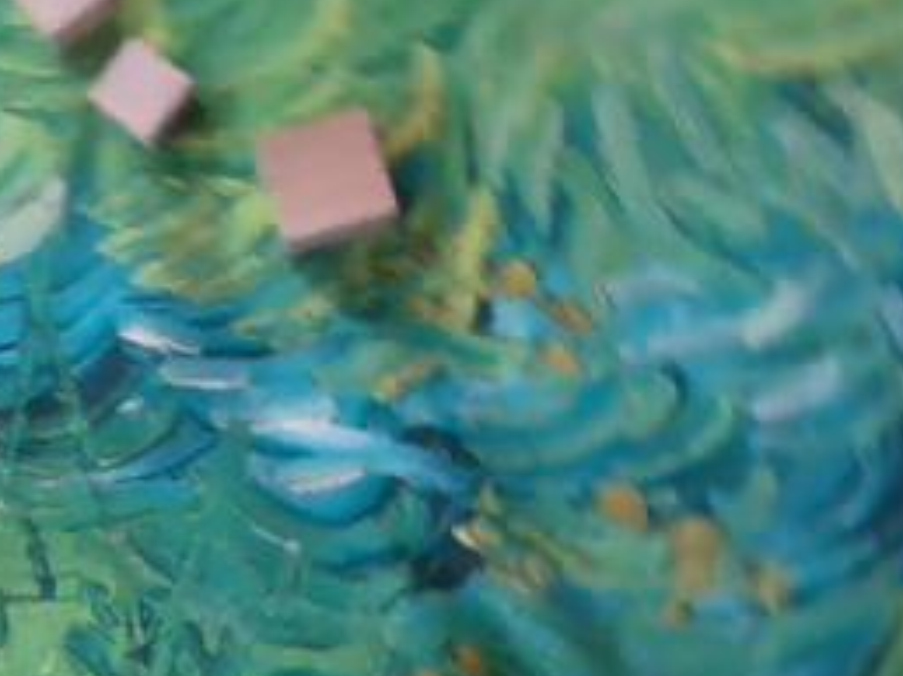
The small cube seen at (x=320, y=162) is roughly 1.1in across.
The distance of the smaller block seen at (x=141, y=92) from the small cube seen at (x=320, y=162) is about 2.0in.
